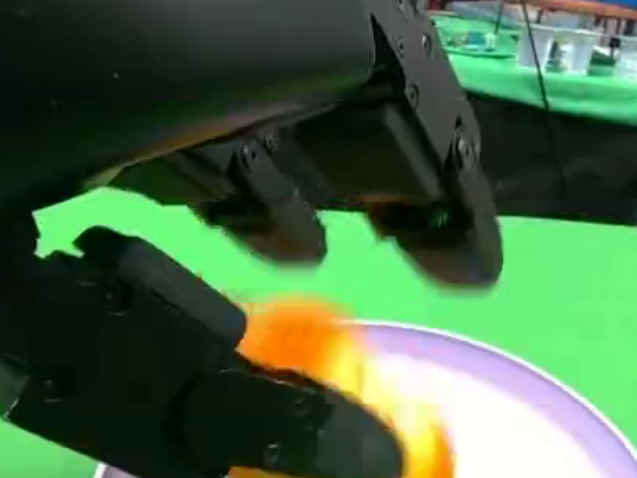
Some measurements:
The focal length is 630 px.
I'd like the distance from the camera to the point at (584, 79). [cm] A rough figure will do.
82

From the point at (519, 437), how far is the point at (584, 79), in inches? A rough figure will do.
27

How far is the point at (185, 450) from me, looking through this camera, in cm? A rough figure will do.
11

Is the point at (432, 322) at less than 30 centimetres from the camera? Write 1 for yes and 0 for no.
0

